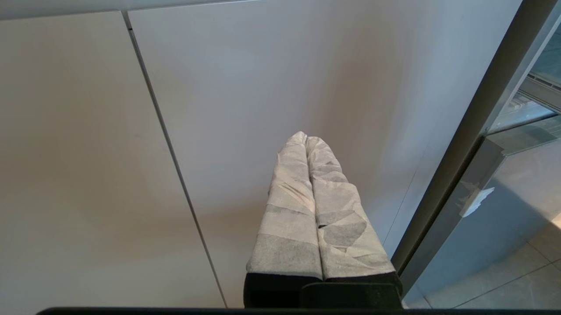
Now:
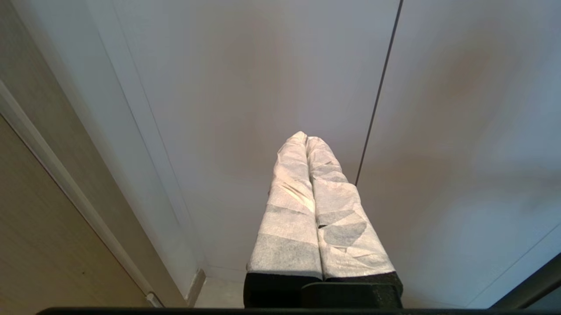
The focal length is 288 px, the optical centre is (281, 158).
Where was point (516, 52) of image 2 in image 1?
[412, 60]
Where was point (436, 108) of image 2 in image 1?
[346, 123]
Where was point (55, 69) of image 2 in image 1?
out of view
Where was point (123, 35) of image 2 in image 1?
out of view
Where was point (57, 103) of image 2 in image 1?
out of view
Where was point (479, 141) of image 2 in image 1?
[395, 149]
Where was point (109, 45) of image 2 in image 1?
out of view
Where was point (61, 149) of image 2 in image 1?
out of view
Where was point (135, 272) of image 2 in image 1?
out of view
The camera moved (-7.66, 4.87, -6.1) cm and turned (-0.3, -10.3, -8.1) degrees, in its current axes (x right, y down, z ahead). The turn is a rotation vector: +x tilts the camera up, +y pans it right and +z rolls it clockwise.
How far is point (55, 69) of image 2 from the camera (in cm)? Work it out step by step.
In image 1: out of view, so can't triangulate
Depth: about 42.8 cm
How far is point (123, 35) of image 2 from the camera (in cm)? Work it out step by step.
In image 1: out of view, so can't triangulate
Depth: about 50.1 cm
